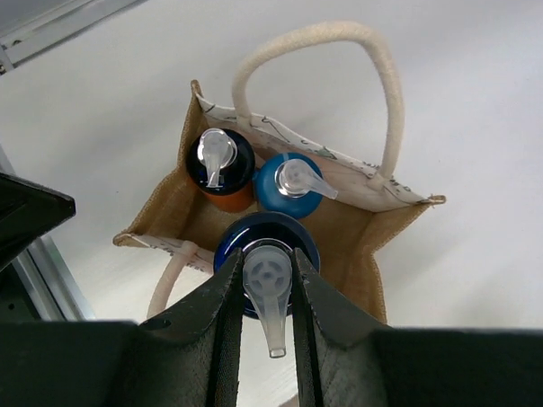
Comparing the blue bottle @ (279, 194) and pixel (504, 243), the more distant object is pixel (504, 243).
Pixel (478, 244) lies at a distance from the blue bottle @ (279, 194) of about 0.296 m.
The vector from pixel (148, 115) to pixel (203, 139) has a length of 0.224 m.
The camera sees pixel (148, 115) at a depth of 0.425 m.
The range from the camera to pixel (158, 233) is 0.289 m.
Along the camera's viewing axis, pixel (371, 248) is 0.280 m out.
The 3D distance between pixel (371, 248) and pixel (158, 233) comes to 0.173 m.
